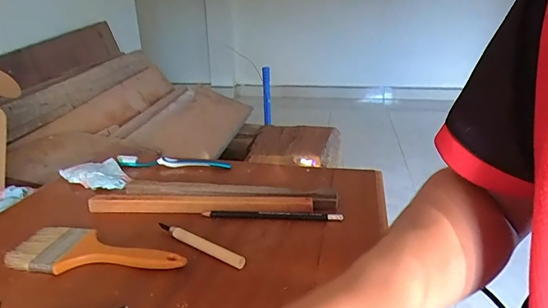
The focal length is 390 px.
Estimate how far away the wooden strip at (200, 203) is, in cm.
51.2
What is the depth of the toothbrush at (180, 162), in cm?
65.5
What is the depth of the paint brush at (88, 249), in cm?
42.5
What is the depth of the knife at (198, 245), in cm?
43.9
